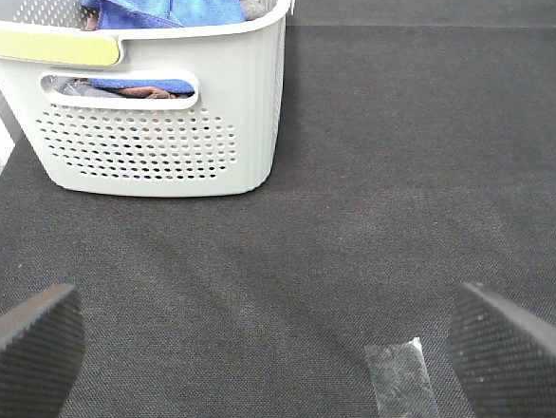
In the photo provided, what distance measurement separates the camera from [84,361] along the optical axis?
36.6 cm

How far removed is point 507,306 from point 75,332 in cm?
10.1

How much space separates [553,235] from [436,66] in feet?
0.922

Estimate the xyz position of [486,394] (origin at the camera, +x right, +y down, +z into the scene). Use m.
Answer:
(0.047, 0.042, 0.109)

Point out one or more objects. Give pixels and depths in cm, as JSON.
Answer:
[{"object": "grey holey plastic basket", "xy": [157, 144], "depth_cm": 40.3}]

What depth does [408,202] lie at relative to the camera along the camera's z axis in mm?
473

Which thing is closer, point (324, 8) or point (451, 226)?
point (451, 226)

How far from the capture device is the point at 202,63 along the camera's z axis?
13.16 inches

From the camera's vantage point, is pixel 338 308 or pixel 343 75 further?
pixel 343 75

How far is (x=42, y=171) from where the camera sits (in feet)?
1.624

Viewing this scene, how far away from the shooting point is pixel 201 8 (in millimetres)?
560

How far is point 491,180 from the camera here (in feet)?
1.622

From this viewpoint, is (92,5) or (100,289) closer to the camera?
(100,289)

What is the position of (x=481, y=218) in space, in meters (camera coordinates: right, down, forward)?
(0.197, 0.009, 0.461)

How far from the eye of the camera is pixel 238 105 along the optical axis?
0.376 m

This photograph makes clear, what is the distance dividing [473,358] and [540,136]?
1.665 ft

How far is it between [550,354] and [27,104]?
0.397m

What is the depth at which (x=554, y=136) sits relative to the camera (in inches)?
21.21
